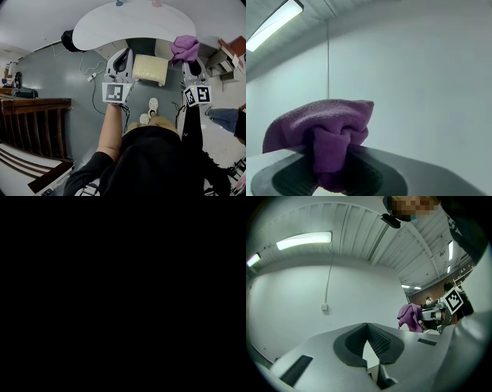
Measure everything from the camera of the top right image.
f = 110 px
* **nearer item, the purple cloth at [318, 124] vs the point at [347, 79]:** The purple cloth at [318, 124].
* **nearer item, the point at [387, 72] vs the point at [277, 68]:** The point at [387, 72].
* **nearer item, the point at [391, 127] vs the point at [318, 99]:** The point at [391, 127].
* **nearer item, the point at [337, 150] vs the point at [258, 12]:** The point at [337, 150].
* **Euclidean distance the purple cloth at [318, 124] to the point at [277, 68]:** 1.895 m.
